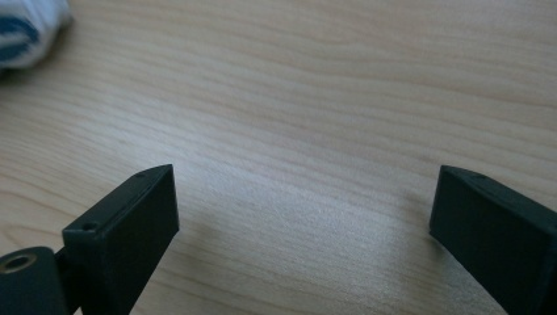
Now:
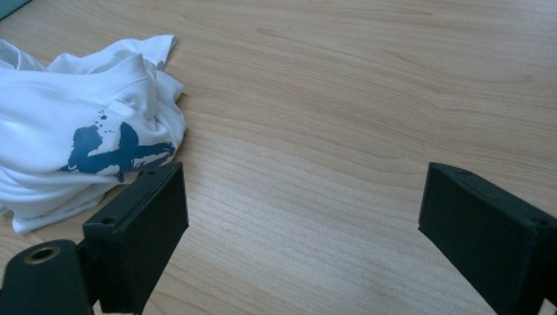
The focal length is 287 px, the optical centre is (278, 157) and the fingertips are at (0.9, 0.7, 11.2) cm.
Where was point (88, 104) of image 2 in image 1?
out of view
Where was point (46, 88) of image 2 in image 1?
out of view
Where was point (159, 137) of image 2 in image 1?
[7, 9]
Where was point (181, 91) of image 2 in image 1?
out of view
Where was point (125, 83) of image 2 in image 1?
out of view
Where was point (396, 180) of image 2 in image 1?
[346, 68]
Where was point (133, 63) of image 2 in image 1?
out of view
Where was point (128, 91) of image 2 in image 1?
out of view
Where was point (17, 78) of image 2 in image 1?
out of view
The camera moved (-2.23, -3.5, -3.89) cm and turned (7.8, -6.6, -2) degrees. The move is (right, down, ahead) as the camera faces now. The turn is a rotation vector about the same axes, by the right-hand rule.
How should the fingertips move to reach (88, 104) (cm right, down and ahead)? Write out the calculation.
Same point in image 1: out of view, so can't triangulate
Depth ~ 16.2 cm
Right of the camera = (x - centre x) * depth / focal length = (88 - 278) * 16.2 / 287 = -10.7 cm
Down from the camera = (y - centre y) * depth / focal length = (104 - 157) * 16.2 / 287 = -3.0 cm
Offset = (right, down, depth) - fingertips = (-10.7, -3.0, 16.2) - (0.9, 0.7, 11.2) = (-11.6, -3.7, 5.0) cm
Would the fingertips close on that exact spot? no
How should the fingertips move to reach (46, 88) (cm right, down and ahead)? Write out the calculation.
Same point in image 1: out of view, so can't triangulate
Depth ~ 16.7 cm
Right of the camera = (x - centre x) * depth / focal length = (46 - 278) * 16.7 / 287 = -13.5 cm
Down from the camera = (y - centre y) * depth / focal length = (88 - 157) * 16.7 / 287 = -4.0 cm
Offset = (right, down, depth) - fingertips = (-13.5, -4.0, 16.7) - (0.9, 0.7, 11.2) = (-14.4, -4.7, 5.5) cm
Would the fingertips close on that exact spot? no
